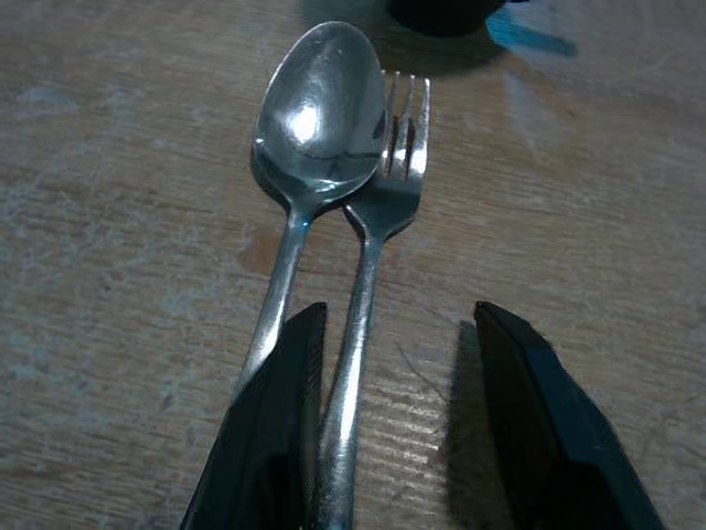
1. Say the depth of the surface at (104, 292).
Approximately 10.9 centimetres
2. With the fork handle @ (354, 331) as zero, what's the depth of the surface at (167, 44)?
Approximately 6.1 centimetres
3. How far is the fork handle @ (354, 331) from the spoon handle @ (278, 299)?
Approximately 2.1 centimetres
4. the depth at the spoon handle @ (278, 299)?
Approximately 11.1 centimetres
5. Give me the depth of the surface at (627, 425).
Approximately 10.1 centimetres
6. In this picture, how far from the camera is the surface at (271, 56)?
Approximately 17.0 centimetres
